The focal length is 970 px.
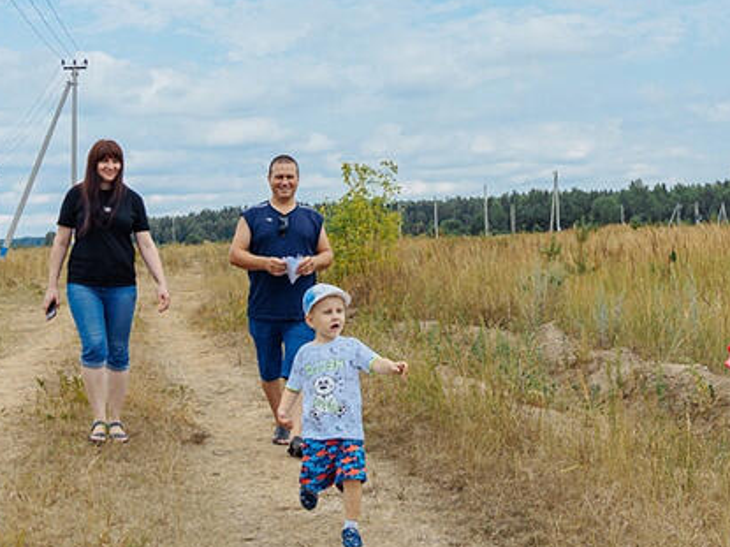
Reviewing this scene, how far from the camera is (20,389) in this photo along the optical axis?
32.3 ft

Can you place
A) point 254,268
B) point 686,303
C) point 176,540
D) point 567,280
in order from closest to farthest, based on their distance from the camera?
point 176,540 < point 254,268 < point 686,303 < point 567,280

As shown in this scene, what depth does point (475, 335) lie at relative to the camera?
9321mm

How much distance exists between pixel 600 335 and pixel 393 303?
4.06 m

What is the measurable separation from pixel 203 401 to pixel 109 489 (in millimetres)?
3501

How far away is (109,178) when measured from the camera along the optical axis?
23.1 ft

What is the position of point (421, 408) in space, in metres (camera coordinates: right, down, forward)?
(0.44, 1.04, 7.47)

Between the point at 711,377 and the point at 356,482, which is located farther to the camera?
the point at 711,377

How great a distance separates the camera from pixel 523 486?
554 cm

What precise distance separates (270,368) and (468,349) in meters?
2.30

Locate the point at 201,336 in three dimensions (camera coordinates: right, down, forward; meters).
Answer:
(-2.28, 0.89, 13.92)

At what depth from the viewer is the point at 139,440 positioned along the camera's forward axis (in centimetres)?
722

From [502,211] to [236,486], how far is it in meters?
63.7

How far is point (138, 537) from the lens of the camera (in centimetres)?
507

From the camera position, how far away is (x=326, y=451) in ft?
17.4

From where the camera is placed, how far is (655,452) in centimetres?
536

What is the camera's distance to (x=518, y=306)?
34.7ft

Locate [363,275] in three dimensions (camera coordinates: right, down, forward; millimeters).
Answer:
(-15, 25, 13746)

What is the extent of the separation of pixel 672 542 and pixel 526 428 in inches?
78.5

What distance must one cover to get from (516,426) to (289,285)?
6.03 ft

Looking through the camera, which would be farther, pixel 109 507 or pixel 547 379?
pixel 547 379

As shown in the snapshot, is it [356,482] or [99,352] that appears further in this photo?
[99,352]

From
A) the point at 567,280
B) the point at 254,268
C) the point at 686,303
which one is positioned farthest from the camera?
the point at 567,280
